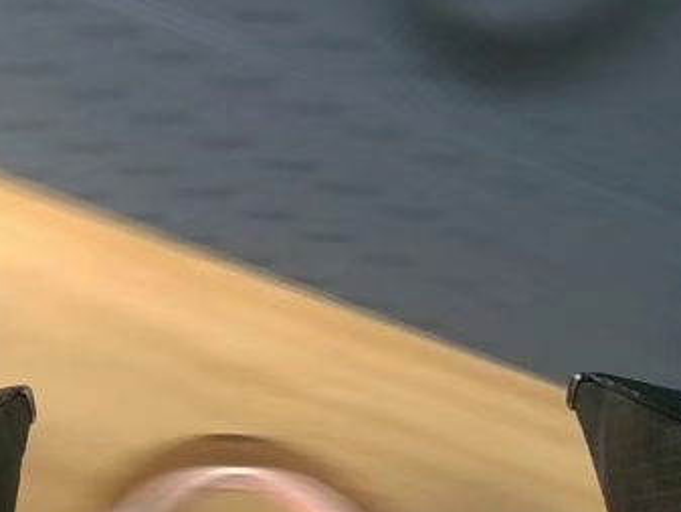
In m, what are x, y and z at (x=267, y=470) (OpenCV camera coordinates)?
(-0.025, 0.073, 0.267)

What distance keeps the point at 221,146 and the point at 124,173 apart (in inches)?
1.67

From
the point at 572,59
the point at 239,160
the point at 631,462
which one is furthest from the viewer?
the point at 239,160

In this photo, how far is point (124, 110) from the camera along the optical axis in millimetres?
288

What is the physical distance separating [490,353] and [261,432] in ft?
0.38

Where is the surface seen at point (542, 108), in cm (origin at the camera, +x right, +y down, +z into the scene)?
(6.2, -4.6, 26.7)

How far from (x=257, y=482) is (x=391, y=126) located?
128 millimetres

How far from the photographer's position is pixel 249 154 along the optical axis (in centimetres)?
29.5

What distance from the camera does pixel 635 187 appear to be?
28.3 centimetres

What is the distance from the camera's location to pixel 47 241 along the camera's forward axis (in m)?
0.30

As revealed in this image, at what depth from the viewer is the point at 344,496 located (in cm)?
27.2

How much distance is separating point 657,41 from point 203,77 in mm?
140

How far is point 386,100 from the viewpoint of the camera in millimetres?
274

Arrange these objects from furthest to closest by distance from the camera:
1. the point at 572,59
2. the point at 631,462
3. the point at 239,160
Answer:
the point at 239,160 > the point at 572,59 > the point at 631,462

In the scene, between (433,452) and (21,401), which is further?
(433,452)

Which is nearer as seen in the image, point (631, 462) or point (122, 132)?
point (631, 462)

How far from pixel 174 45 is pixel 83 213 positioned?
8.7 centimetres

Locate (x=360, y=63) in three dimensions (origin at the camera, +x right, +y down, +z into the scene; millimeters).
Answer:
(6, -61, 266)

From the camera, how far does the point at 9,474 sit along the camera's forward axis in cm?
9.1

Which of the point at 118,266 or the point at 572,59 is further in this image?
the point at 118,266

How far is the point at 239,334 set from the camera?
30.5 cm

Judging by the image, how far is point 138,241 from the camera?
1.044 ft

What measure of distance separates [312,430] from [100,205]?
125 mm
